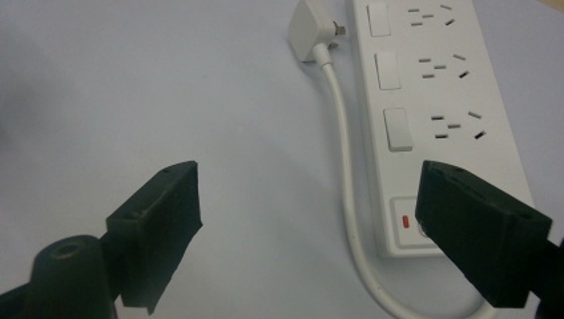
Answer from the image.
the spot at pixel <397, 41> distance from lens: 20.5 centimeters
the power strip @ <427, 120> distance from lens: 18.4 centimeters
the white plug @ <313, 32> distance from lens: 20.7 centimeters
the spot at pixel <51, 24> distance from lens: 27.5 centimeters
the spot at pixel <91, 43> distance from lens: 26.3 centimeters
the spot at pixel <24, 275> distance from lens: 20.0 centimeters
